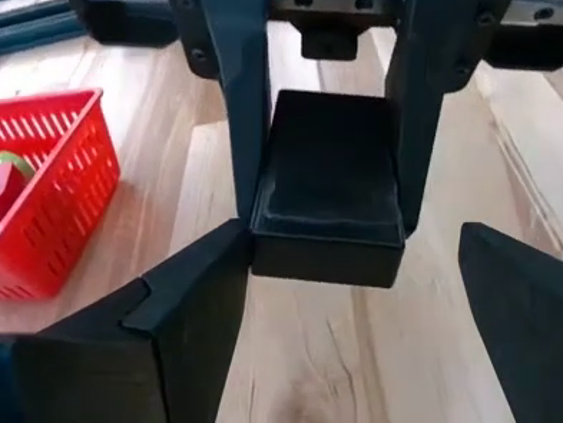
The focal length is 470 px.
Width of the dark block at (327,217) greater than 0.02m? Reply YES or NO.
YES.

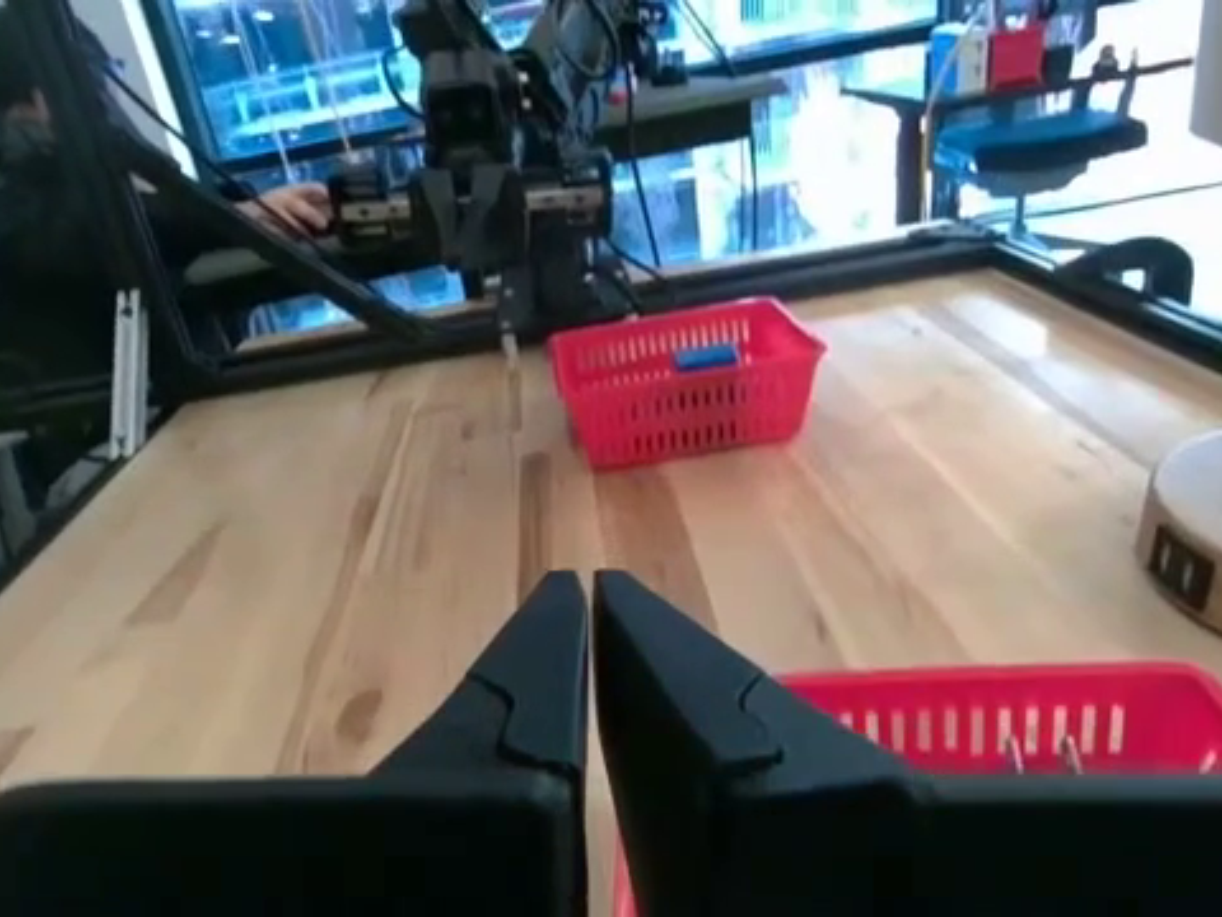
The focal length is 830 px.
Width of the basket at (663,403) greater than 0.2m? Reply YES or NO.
NO.

